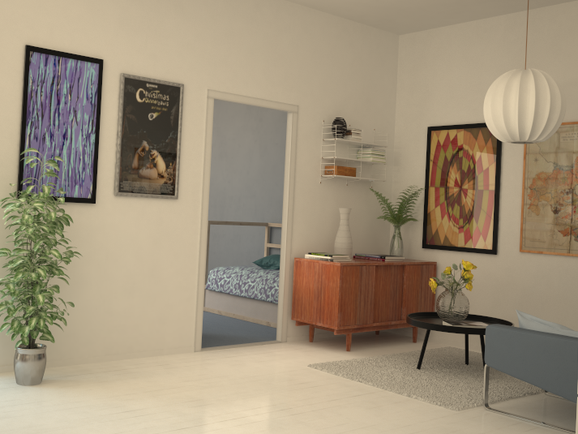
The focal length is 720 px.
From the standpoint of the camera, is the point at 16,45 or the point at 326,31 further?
the point at 326,31

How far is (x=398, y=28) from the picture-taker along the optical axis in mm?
6796

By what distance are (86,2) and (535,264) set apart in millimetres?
4003

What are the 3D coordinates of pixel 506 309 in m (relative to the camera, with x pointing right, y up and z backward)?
(1.82, -0.77, -6.10)

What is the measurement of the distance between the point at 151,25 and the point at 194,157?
1.02 metres

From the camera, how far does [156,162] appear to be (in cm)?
524

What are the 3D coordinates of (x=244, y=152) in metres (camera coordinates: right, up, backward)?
(-0.55, 0.80, -8.81)

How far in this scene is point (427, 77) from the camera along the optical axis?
267 inches

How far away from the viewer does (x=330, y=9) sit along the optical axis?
20.5 feet

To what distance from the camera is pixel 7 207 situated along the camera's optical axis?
13.6ft

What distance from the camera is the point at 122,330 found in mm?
5131

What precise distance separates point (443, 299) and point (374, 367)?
714mm

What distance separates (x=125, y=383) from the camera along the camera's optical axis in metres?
4.48

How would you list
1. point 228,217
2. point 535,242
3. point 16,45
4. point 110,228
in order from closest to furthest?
point 16,45, point 110,228, point 535,242, point 228,217

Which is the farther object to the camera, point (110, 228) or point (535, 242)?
point (535, 242)

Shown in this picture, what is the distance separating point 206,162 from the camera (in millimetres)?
5549

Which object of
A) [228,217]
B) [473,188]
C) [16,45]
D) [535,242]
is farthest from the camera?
[228,217]

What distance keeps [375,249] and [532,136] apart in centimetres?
236

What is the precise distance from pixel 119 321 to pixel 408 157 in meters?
3.24

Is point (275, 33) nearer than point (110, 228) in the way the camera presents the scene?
No

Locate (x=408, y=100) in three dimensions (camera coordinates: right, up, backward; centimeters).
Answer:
(115, 112, -693)

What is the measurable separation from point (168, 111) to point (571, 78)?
3181 mm

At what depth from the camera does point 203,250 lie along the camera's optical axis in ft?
18.2
